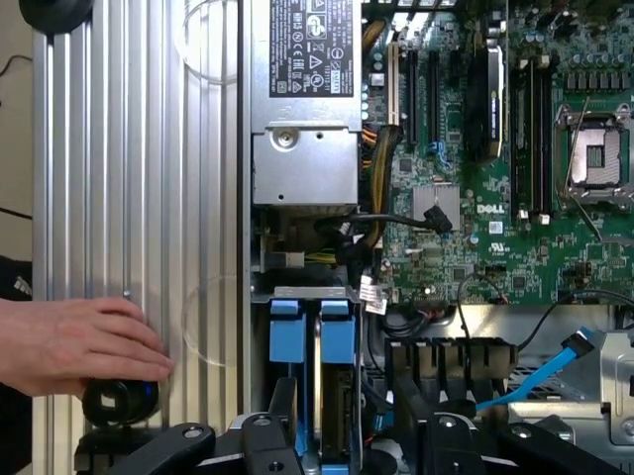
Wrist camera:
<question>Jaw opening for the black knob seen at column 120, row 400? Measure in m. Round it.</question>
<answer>Close to 0.04 m.</answer>
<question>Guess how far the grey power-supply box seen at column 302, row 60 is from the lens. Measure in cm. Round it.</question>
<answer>It's 23 cm away.</answer>
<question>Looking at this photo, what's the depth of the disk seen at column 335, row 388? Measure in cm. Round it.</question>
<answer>The camera is 25 cm from the disk seen at column 335, row 388.</answer>
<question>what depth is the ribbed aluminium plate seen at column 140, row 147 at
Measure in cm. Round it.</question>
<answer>Roughly 41 cm.</answer>
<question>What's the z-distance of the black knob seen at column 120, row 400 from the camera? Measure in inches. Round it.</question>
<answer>Its depth is about 14 in.</answer>
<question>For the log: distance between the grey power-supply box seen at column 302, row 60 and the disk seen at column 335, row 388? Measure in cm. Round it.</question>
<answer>Close to 20 cm.</answer>
